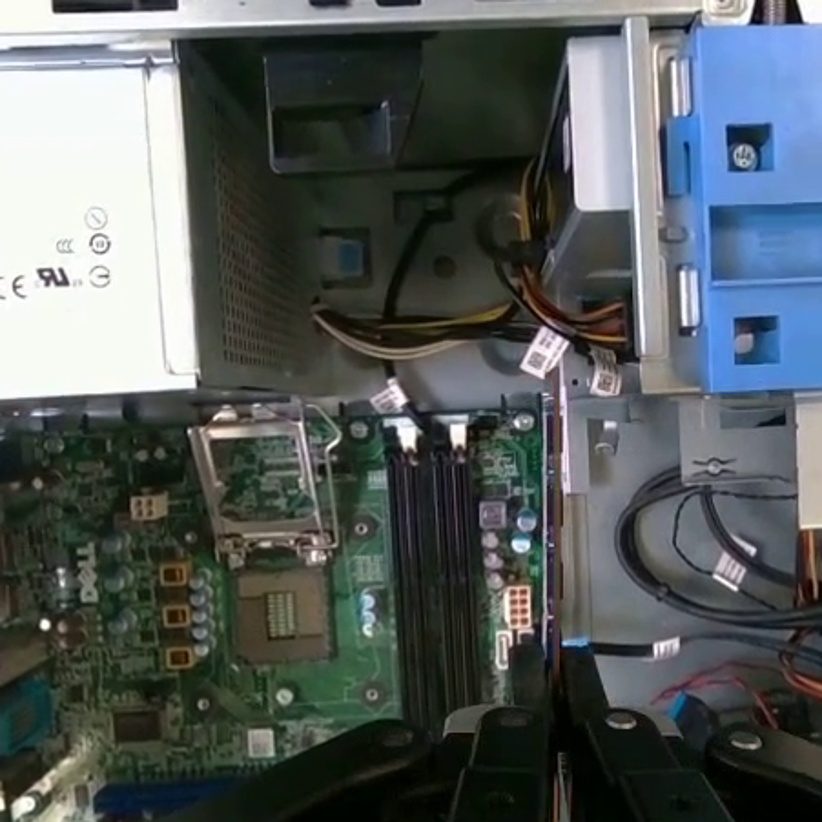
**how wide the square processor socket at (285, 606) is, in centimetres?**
It measures about 4.0 cm.

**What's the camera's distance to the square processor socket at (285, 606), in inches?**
It's 12.5 in away.

